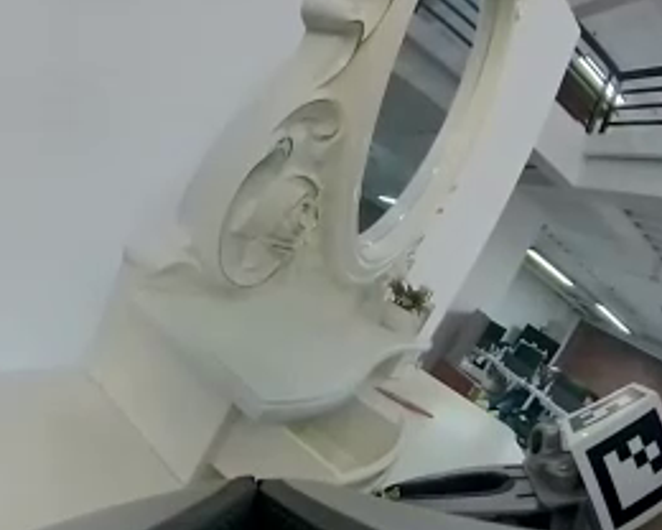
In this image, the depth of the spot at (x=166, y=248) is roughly 25.3 cm.
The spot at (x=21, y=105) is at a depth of 77.8 cm.
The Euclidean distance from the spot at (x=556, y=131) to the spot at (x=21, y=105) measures 361.3 cm.
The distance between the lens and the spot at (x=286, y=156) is 31.2 cm.
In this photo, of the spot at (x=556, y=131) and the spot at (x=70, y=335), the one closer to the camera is the spot at (x=70, y=335).
